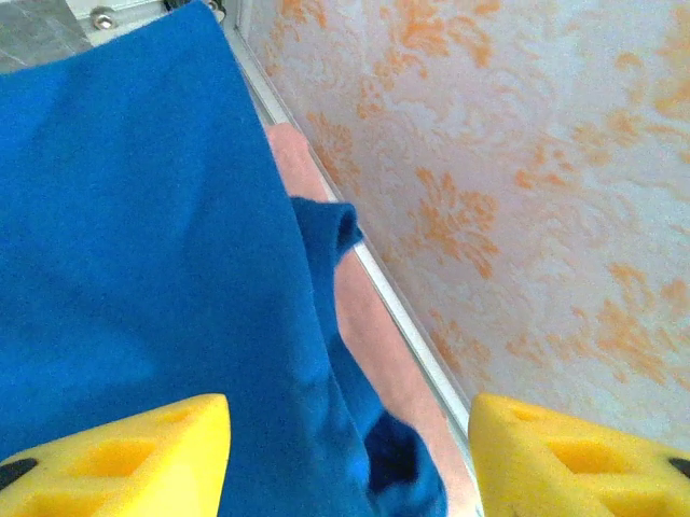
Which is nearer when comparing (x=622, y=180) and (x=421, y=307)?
(x=622, y=180)

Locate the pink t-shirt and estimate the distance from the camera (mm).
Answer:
[372,334], 194 mm

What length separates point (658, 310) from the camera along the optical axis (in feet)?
0.445

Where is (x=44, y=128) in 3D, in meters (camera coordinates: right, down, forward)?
(-0.084, -0.035, 0.115)

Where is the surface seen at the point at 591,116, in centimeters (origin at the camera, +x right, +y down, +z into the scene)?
(7.1, -4.1, 12.3)

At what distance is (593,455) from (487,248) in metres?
0.125

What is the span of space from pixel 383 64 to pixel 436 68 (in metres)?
0.033

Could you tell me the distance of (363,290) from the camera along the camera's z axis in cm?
19.7

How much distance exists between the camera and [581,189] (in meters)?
0.137

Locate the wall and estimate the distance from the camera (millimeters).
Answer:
[516,162], 153 millimeters

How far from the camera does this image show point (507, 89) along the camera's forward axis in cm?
14.2

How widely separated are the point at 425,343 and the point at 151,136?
201 millimetres

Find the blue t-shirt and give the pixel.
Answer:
[130,270]

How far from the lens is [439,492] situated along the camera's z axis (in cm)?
16.4

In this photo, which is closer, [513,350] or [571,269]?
[571,269]

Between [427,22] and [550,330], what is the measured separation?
13.5cm

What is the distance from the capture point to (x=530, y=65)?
0.428 ft

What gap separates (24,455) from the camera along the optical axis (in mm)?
66

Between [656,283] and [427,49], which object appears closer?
[656,283]

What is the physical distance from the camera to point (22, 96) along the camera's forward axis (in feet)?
0.372
